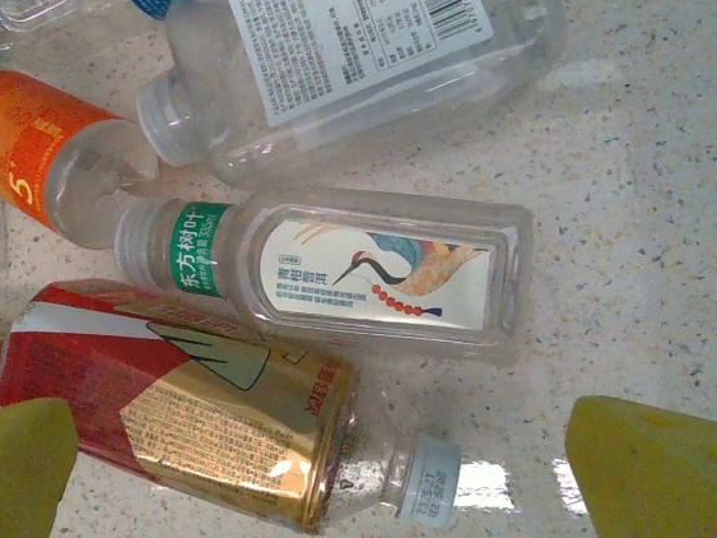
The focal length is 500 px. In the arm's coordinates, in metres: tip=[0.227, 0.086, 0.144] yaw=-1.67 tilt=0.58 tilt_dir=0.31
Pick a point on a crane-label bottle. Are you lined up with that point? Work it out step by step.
Crane-label bottle: pixel (387, 277)
Where the gripper would land: (378, 353)
Offset right in the picture ≈ 0.004 m
Offset up in the picture ≈ 0.026 m
Picture right, in the arm's axes = (cos(yaw), sin(yaw)) = (cos(-1.67), sin(-1.67)) = (-0.099, -0.995)
Picture up, in the arm's axes = (-sin(yaw), cos(yaw)) = (0.995, -0.099)
Move = offset right × picture right + offset up × picture up = 0.004 × (-0.099, -0.995) + 0.026 × (0.995, -0.099) = (0.025, -0.007) m
New position = tip + move = (0.227, 0.086) + (0.025, -0.007) = (0.252, 0.079) m
Distance to move = √(0.025² + (-0.007)²) = 0.026 m
Lined up (within 0.02 m)? 0.026 ≥ 0.02, so no
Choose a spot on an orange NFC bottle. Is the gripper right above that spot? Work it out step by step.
Orange NFC bottle: pixel (10, 137)
Where the gripper would land: (378, 353)
Offset right in the picture ≈ -0.145 m
Offset up in the picture ≈ 0.084 m
Picture right, in the arm's axes = (cos(yaw), sin(yaw)) = (cos(-1.67), sin(-1.67)) = (-0.099, -0.995)
Picture up, in the arm's axes = (-sin(yaw), cos(yaw)) = (0.995, -0.099)
Move = offset right × picture right + offset up × picture up = -0.145 × (-0.099, -0.995) + 0.084 × (0.995, -0.099) = (0.098, 0.136) m
New position = tip + move = (0.227, 0.086) + (0.098, 0.136) = (0.325, 0.222) m
Distance to move = √(0.098² + 0.136²) = 0.168 m
Lined up (within 0.02 m)? 0.168 ≥ 0.02, so no
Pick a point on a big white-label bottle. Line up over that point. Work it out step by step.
Big white-label bottle: pixel (348, 40)
Where the gripper would land: (378, 353)
Offset right in the picture ≈ -0.008 m
Offset up in the picture ≈ 0.112 m
Picture right, in the arm's axes = (cos(yaw), sin(yaw)) = (cos(-1.67), sin(-1.67)) = (-0.099, -0.995)
Picture up, in the arm's axes = (-sin(yaw), cos(yaw)) = (0.995, -0.099)
Move = offset right × picture right + offset up × picture up = -0.008 × (-0.099, -0.995) + 0.112 × (0.995, -0.099) = (0.112, -0.003) m
New position = tip + move = (0.227, 0.086) + (0.112, -0.003) = (0.339, 0.083) m
Distance to move = √(0.112² + (-0.003)²) = 0.112 m
Lined up before the move (within 0.02 m)? 0.112 ≥ 0.02, so no
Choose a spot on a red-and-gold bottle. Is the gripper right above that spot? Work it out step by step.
Red-and-gold bottle: pixel (184, 412)
Where the gripper would land: (378, 353)
Offset right in the picture ≈ -0.068 m
Offset up in the picture ≈ -0.022 m
Picture right, in the arm's axes = (cos(yaw), sin(yaw)) = (cos(-1.67), sin(-1.67)) = (-0.099, -0.995)
Picture up, in the arm's axes = (-sin(yaw), cos(yaw)) = (0.995, -0.099)
Move = offset right × picture right + offset up × picture up = -0.068 × (-0.099, -0.995) + (-0.022) × (0.995, -0.099) = (-0.015, 0.070) m
New position = tip + move = (0.227, 0.086) + (-0.015, 0.070) = (0.212, 0.156) m
Distance to move = √((-0.015)² + 0.070²) = 0.072 m
Lined up (within 0.02 m)? 0.072 ≥ 0.02, so no
